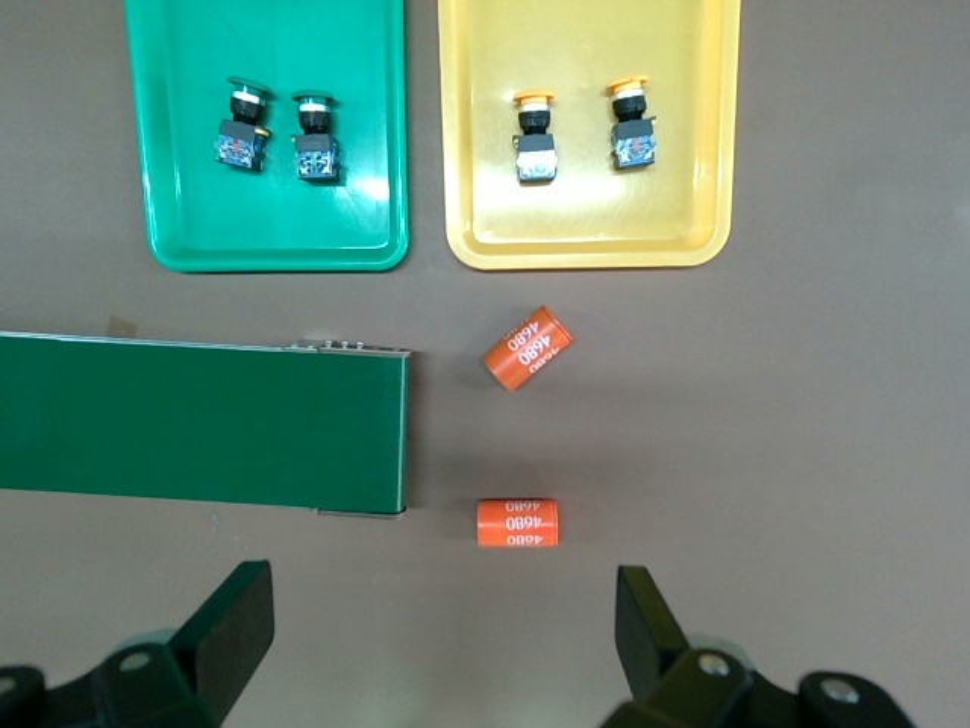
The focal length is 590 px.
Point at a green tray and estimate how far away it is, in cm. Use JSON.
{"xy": [217, 216], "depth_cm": 58.0}
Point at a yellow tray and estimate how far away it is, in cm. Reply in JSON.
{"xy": [661, 213], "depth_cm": 56.8}
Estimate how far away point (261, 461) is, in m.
0.546
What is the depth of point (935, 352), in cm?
58.0
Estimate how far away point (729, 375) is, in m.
0.590
